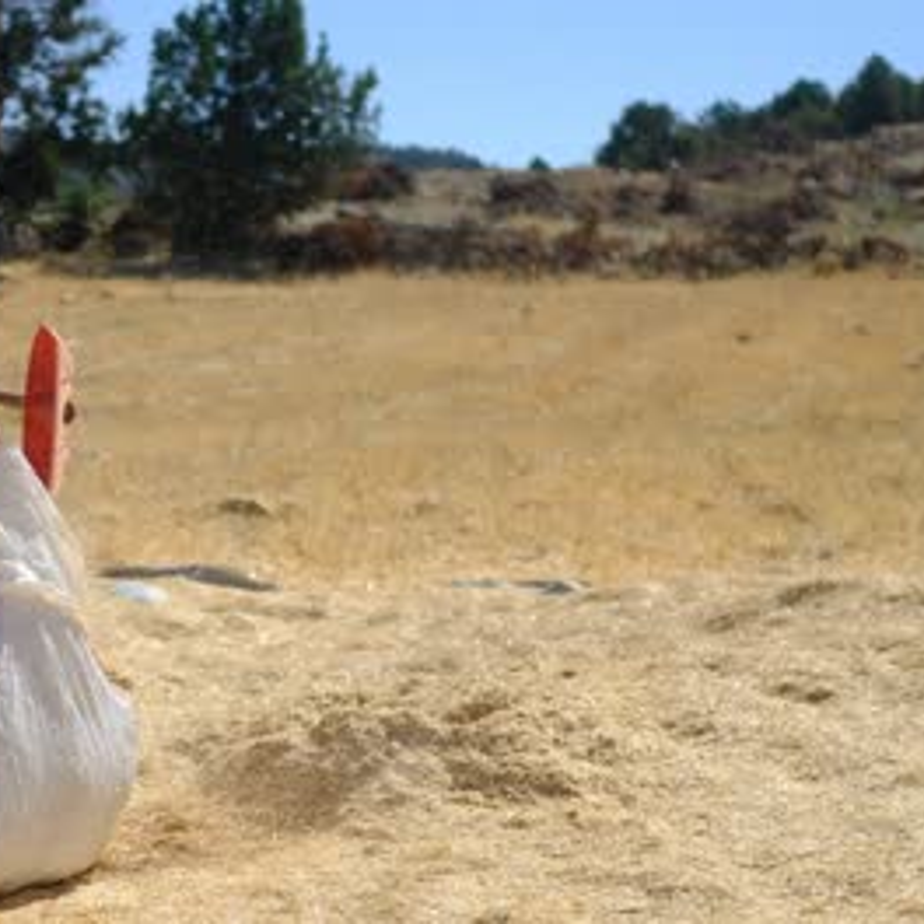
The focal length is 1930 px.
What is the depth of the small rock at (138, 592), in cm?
677.1
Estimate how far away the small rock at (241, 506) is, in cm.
928.9
